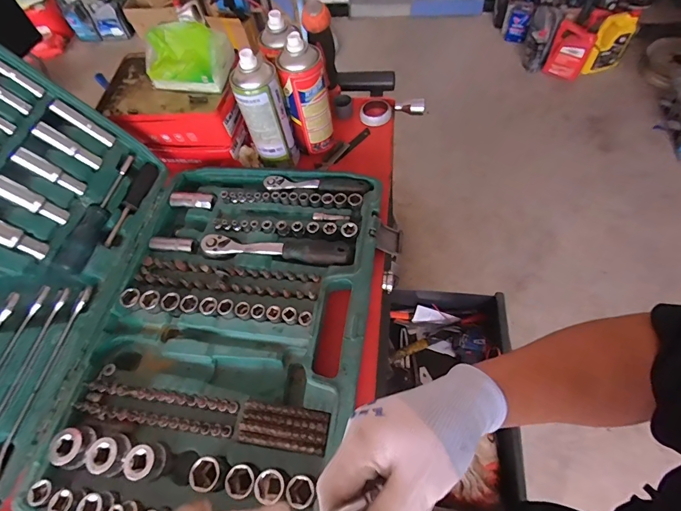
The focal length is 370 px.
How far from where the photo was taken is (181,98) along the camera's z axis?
561mm

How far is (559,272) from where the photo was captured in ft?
5.315

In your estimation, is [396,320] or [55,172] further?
[396,320]

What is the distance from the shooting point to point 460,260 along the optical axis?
1646mm

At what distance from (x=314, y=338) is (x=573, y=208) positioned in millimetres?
1843

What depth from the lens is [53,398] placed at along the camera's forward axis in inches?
16.22

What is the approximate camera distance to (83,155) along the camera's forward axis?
1.629 feet

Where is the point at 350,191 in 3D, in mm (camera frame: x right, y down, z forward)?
(14, -90, 522)

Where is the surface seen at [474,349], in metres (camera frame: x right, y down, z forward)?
(0.418, 0.294, 1.168)

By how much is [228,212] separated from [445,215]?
1.448 m

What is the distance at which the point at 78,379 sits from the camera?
0.427 metres

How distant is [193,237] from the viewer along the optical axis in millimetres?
525

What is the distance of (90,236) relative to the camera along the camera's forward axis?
49.1cm

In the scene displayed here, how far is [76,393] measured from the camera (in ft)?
1.381

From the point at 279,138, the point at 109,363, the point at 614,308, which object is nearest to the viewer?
the point at 109,363

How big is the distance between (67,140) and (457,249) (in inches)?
59.19

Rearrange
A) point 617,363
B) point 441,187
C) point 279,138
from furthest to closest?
point 441,187 > point 279,138 > point 617,363

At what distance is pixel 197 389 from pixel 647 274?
190.0cm

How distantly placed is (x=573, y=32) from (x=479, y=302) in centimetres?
201.1

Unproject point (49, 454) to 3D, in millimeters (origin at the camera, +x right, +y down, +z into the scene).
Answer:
(-298, 204, 383)

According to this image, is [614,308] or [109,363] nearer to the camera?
[109,363]

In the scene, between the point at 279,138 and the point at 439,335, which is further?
the point at 439,335
